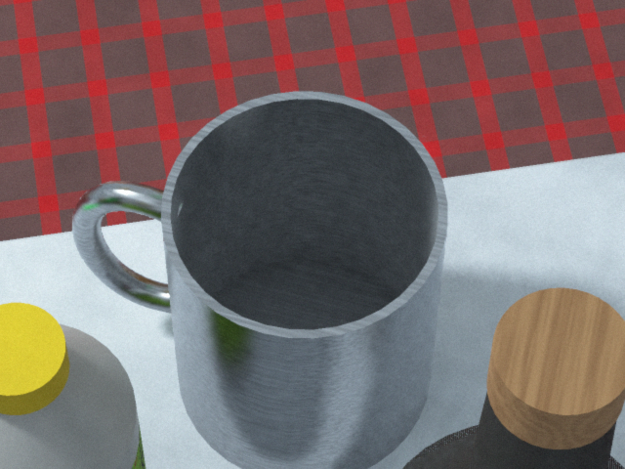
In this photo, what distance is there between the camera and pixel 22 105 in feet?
6.200

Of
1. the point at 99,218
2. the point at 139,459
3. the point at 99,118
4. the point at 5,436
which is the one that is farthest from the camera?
the point at 99,118

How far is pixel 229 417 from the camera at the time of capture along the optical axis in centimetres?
75.3

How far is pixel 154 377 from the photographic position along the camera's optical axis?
802 millimetres

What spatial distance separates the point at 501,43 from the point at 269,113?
3.963 ft

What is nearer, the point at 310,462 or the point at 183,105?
the point at 310,462

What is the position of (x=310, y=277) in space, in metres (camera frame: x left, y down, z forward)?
(0.001, 0.015, 0.818)

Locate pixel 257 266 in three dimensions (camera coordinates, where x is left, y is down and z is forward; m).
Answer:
(0.020, 0.012, 0.819)

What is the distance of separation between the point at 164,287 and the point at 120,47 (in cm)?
115.4

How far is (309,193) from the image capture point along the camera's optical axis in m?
0.782

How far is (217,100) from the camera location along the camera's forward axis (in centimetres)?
189.3

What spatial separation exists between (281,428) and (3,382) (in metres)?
0.134

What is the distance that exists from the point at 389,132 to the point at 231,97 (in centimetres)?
117.2

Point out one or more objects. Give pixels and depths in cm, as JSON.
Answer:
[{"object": "mug", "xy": [292, 257], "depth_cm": 82.0}]

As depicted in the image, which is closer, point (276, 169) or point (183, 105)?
point (276, 169)

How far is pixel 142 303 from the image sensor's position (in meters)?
0.786

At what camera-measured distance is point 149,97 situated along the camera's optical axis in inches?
74.58

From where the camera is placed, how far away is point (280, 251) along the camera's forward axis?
815mm
